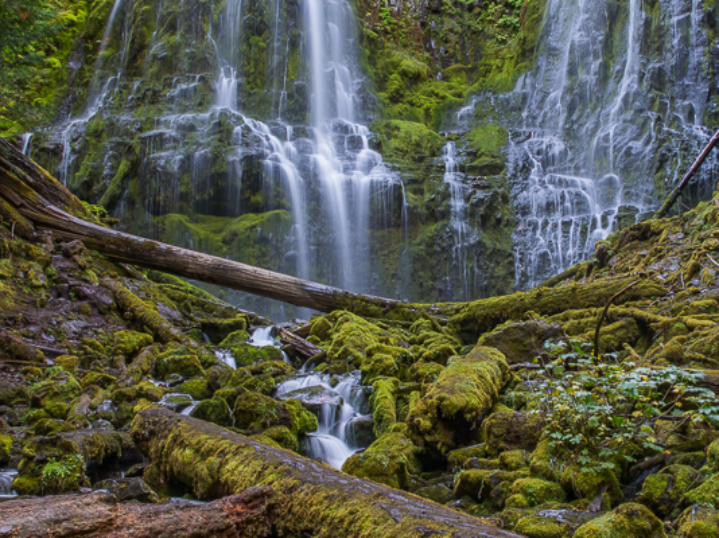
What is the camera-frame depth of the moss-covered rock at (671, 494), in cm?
332.0
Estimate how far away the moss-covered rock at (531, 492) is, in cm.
344.2
